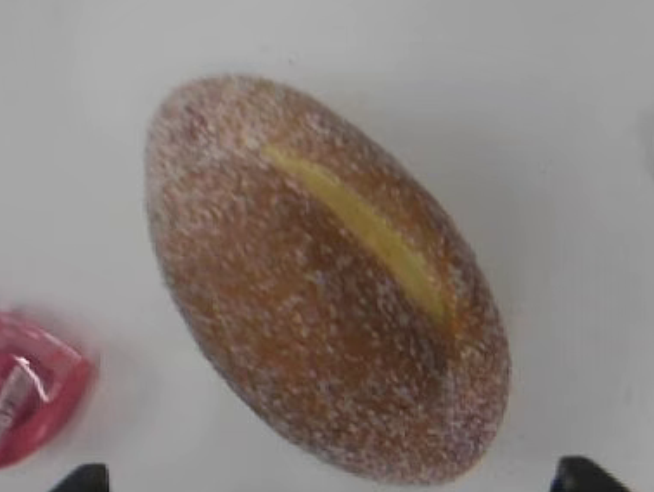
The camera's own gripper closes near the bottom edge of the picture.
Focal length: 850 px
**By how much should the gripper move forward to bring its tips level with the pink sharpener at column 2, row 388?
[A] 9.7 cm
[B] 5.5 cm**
[A]

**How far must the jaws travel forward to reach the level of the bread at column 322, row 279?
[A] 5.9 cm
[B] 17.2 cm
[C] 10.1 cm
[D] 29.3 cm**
[A]

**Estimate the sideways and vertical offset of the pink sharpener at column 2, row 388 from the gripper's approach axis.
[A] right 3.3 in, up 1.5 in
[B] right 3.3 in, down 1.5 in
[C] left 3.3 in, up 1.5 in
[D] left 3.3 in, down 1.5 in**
[D]

